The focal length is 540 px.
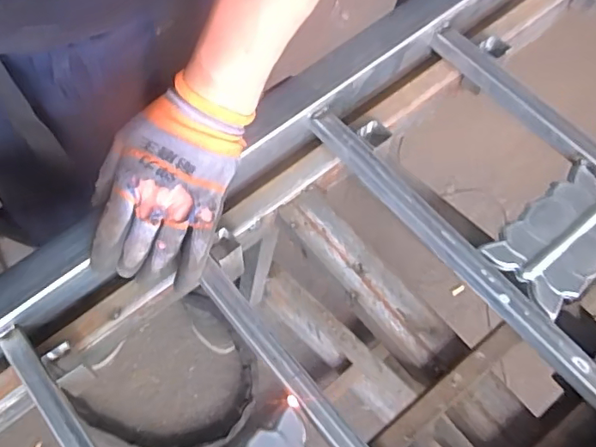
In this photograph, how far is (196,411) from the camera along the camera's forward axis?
1.201 m

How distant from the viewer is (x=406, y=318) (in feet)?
1.660

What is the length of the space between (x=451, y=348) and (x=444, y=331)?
1.6cm

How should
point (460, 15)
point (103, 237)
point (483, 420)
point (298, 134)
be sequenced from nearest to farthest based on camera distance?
1. point (103, 237)
2. point (483, 420)
3. point (298, 134)
4. point (460, 15)

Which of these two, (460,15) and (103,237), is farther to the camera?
(460,15)

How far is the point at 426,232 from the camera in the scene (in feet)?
1.644

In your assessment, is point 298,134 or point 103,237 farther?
point 298,134

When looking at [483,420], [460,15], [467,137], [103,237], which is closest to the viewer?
[103,237]

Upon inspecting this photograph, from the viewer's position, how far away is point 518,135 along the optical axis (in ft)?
5.194

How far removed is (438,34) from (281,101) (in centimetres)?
19.8

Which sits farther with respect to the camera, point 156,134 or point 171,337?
point 171,337

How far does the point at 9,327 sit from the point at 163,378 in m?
0.872

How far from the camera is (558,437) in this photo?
0.462 meters

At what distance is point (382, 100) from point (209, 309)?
27.66 inches

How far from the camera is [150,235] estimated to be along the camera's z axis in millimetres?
422

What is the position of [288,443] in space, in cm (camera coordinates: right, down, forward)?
(-0.8, 16.6, 40.5)

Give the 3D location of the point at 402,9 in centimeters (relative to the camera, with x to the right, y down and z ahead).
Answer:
(10.2, -21.7, 58.7)

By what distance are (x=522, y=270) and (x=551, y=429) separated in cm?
13.0

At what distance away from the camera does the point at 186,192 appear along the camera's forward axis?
0.429 meters

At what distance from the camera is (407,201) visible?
0.505m

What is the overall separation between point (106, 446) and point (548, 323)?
0.978m

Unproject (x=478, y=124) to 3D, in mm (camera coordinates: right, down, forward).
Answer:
(500, -278, 1651)

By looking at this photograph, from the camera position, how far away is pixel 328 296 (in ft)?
4.363
